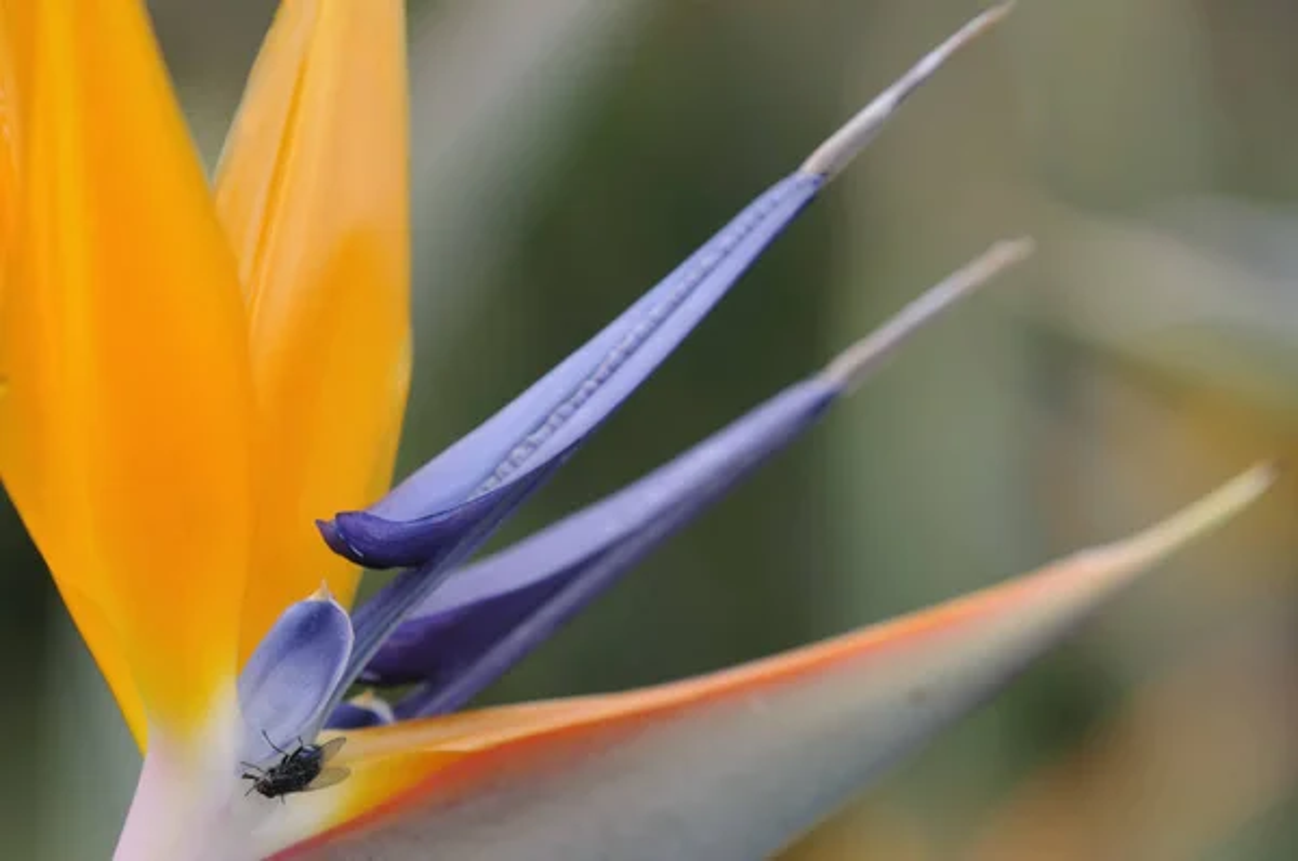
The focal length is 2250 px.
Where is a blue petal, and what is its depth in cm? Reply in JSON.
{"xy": [574, 392], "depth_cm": 18.4}
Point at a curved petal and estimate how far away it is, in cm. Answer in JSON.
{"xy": [617, 526], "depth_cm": 19.2}
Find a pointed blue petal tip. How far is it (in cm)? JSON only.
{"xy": [293, 676], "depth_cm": 18.4}
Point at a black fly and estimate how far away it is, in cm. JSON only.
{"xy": [297, 771], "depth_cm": 18.3}
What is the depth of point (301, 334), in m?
0.194
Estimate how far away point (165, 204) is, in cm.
17.5
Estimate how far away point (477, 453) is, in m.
0.186
